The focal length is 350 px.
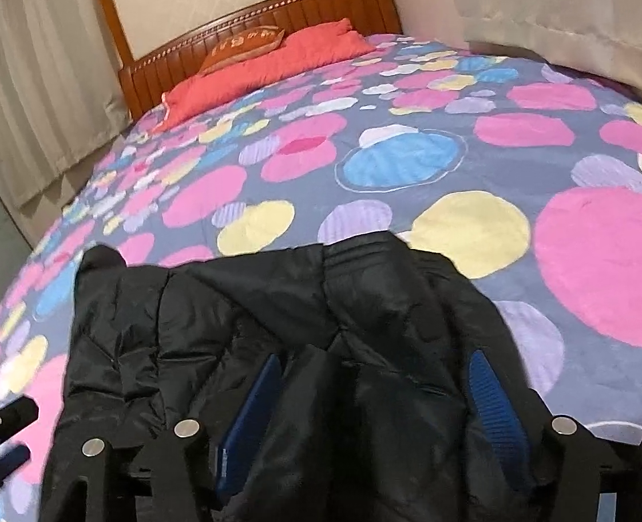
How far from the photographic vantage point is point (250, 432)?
80 mm

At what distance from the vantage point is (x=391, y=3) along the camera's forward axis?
1402 millimetres

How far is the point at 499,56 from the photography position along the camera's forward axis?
68.4 cm

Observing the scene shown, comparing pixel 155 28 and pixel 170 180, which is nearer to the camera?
pixel 170 180

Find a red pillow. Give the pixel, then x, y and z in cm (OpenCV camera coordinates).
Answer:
[269, 68], at (-22.3, -73.0, 120.1)

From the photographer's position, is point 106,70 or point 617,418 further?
point 106,70

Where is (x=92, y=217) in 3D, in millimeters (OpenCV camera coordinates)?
(-583, -111, 747)

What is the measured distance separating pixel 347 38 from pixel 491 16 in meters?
0.735

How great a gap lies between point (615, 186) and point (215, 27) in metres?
1.837

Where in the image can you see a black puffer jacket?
[314, 343]

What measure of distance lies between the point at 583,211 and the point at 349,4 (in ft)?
5.572

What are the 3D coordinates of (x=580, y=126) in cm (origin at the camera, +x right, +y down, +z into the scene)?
(33.0, -18.2, 34.3)

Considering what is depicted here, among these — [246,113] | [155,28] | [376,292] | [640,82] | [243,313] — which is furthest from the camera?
[155,28]

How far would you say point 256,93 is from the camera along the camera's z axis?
113.2 centimetres

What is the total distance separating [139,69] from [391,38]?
129.9 centimetres

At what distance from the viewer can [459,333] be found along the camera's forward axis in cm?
17.6

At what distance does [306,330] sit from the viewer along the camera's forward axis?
0.203 metres

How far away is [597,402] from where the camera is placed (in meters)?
0.137

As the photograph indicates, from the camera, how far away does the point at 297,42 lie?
123.6 centimetres

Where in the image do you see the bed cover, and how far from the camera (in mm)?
[623,263], 187 mm
